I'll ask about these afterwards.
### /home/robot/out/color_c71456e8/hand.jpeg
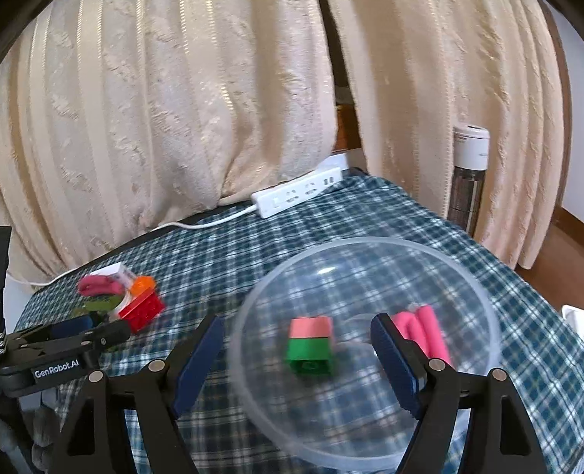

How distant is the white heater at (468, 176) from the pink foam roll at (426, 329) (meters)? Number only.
0.485
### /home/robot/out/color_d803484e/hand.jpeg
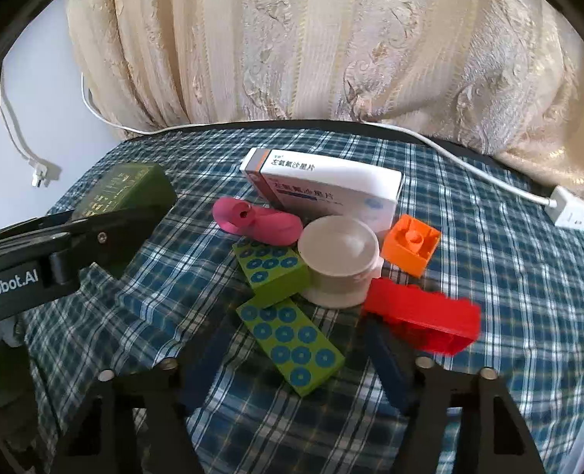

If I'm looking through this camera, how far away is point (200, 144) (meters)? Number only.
0.351
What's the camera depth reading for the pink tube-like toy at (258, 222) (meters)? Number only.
0.134
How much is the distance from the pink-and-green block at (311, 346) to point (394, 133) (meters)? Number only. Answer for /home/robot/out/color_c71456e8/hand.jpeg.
0.504
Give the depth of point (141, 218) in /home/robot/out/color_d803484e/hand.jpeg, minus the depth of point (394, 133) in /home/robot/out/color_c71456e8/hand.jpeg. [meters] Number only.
-0.374
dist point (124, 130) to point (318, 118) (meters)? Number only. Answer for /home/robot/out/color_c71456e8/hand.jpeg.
0.400
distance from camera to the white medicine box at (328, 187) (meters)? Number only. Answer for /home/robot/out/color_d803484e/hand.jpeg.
0.136
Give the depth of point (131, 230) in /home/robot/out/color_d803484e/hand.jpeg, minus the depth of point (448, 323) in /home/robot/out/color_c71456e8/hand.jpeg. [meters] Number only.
-0.077
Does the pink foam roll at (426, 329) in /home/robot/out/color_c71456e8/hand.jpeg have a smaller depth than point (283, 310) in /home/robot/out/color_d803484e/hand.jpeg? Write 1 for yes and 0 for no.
0
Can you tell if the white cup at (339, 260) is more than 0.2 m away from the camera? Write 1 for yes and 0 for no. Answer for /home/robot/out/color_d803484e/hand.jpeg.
0
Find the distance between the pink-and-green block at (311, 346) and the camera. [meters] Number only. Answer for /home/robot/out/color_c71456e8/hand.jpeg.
0.163
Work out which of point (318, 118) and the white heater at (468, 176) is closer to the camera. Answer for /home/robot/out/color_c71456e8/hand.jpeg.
point (318, 118)
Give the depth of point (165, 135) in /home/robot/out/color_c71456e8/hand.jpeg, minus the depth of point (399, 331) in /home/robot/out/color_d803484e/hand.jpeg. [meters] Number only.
0.249
